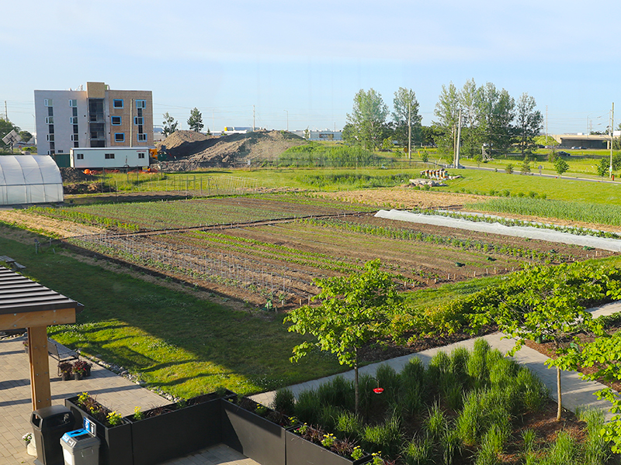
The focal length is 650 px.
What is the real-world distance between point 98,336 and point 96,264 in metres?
9.56

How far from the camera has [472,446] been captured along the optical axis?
10515 millimetres

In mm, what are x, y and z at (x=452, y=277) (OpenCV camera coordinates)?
(5166, 1647, 23188)

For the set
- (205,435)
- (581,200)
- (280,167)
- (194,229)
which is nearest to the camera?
(205,435)

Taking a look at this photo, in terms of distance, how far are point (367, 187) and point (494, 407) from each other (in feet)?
167

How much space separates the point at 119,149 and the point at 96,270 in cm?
4675

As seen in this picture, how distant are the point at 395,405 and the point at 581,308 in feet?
12.1

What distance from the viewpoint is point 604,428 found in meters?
8.02

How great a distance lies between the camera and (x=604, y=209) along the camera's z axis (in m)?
37.7

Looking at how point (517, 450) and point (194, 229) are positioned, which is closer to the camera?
point (517, 450)

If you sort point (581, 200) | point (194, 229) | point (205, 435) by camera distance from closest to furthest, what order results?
point (205, 435) → point (194, 229) → point (581, 200)

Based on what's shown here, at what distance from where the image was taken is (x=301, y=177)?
67.1 metres

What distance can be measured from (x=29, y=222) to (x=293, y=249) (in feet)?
58.8

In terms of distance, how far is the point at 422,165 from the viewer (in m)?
77.0

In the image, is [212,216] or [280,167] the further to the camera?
[280,167]

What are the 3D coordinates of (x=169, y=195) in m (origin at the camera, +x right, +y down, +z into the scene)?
(-11.53, -3.03, 54.26)

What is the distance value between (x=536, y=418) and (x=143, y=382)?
8.12m

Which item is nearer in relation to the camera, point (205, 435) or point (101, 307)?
point (205, 435)

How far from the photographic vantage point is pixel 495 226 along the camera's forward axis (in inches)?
1313

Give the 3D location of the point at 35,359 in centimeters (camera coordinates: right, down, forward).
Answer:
(-467, 216, 1140)

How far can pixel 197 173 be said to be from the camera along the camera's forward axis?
7385 cm

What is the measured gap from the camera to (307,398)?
11.8 meters

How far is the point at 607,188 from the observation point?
154ft
